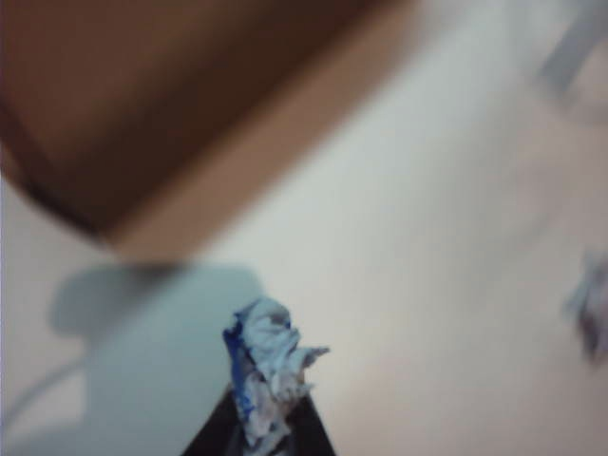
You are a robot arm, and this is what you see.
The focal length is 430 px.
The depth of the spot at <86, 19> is 18.8 cm.
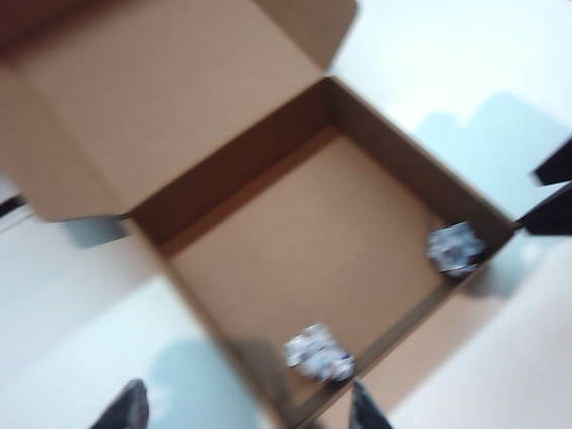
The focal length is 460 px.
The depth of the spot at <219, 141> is 35.5 cm.
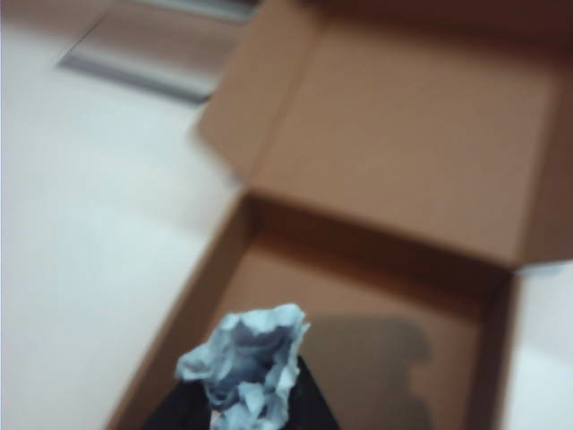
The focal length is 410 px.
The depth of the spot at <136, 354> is 31.0 cm.
